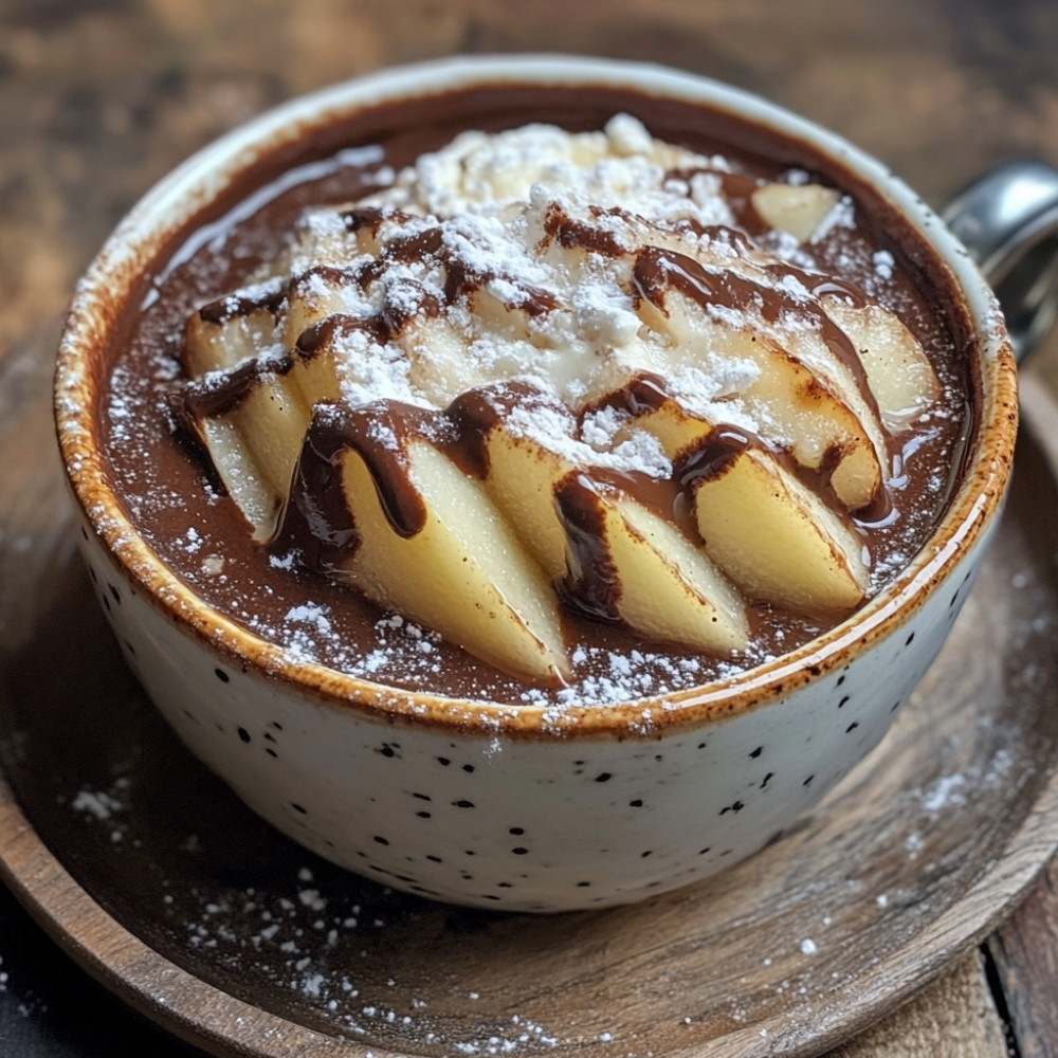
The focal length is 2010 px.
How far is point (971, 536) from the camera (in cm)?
24.3
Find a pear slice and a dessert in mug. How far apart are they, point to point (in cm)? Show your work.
Pear slice: at (618, 544), depth ≈ 23.4 cm
Dessert in mug: at (545, 399), depth ≈ 24.3 cm
Offset in the image plane ≈ 1.9 cm
Depth offset = 24.3 - 23.4 = 0.9 cm
Total distance = √(offset in the image plane² + depth offset²) = √(1.9² + 0.9²) = 2.1 cm
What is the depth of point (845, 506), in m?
0.249
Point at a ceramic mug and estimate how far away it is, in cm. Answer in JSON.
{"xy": [493, 752], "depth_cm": 22.6}
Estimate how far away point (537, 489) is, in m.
0.236
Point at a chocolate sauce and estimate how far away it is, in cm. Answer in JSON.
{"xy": [329, 524], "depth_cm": 24.1}
